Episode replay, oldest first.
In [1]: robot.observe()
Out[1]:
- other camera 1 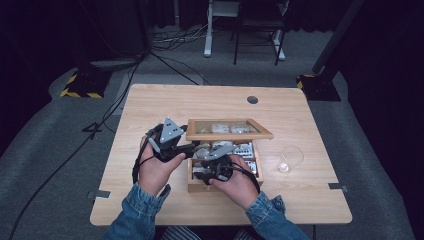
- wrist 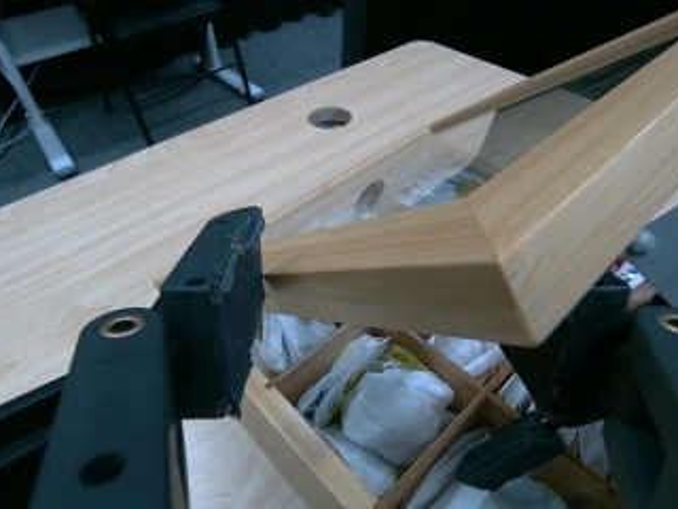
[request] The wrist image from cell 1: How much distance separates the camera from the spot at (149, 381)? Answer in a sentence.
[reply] The camera sees the spot at (149, 381) at a depth of 62 millimeters.
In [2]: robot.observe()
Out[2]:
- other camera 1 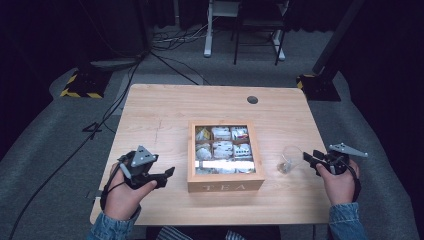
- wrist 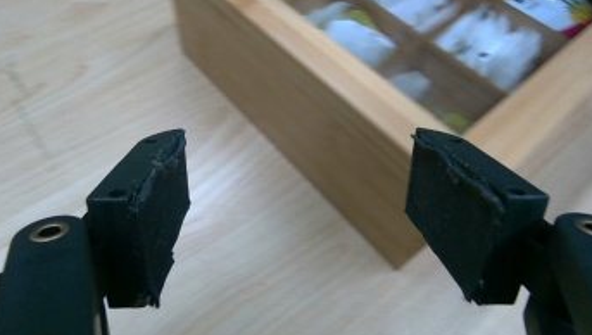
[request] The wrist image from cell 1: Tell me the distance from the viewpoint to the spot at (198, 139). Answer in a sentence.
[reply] From where the picture was taken, the spot at (198, 139) is about 497 millimeters away.
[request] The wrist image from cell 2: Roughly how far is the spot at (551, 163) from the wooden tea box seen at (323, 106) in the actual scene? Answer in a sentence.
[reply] Between the spot at (551, 163) and the wooden tea box seen at (323, 106), the distance is 191 millimeters.
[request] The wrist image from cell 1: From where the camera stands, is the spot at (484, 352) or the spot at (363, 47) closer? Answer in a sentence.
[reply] When the spot at (484, 352) and the spot at (363, 47) are compared by distance to the camera, the closer is the spot at (484, 352).
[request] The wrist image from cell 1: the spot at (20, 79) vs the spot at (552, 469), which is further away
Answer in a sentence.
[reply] Of the two, the spot at (20, 79) and the spot at (552, 469), the farther is the spot at (20, 79).
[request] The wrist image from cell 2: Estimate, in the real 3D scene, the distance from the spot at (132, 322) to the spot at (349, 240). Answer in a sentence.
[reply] The segment joining the spot at (132, 322) and the spot at (349, 240) has a length of 128 millimeters.
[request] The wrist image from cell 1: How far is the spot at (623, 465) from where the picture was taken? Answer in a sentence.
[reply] The camera sees the spot at (623, 465) at a depth of 69 millimeters.
